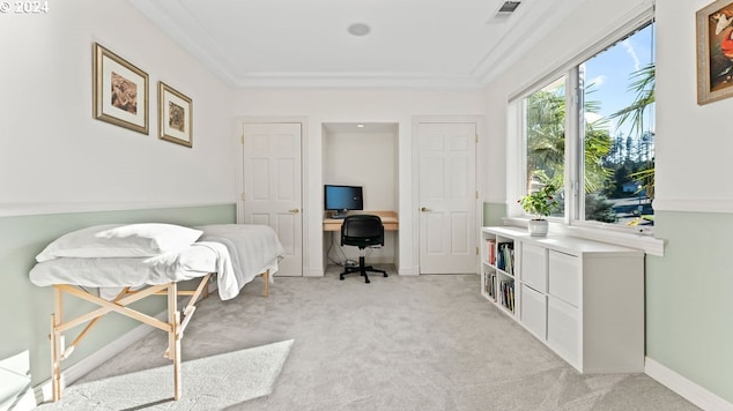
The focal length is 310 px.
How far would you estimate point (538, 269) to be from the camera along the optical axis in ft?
7.74

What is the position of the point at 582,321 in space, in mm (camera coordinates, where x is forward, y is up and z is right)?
(1875, -697, 1293)

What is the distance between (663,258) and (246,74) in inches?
168

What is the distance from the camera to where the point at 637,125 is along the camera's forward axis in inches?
81.9

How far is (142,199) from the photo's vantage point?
2.40m

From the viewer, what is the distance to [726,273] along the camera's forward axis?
1.49 metres

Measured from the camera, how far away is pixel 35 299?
5.32ft

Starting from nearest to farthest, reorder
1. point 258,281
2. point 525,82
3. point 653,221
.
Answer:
point 653,221, point 525,82, point 258,281

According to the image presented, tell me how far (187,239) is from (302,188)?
2.44m

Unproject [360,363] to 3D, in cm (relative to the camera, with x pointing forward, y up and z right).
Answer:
(200, -101, -4)

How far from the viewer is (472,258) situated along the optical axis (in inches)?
167

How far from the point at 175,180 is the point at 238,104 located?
1683 mm

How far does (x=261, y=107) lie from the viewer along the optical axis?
4116mm

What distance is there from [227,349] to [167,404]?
23.4 inches

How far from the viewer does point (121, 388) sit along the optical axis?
1.73m

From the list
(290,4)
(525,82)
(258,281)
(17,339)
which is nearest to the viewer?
(17,339)

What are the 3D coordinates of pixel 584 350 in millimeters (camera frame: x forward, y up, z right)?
(1861, -864, 1296)

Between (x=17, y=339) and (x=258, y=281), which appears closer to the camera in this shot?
(x=17, y=339)

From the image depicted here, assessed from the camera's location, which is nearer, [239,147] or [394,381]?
[394,381]

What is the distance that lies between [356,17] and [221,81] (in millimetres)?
2040

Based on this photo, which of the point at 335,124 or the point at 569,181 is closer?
the point at 569,181

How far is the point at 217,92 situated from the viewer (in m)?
3.75

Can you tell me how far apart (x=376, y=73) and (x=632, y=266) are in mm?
3198
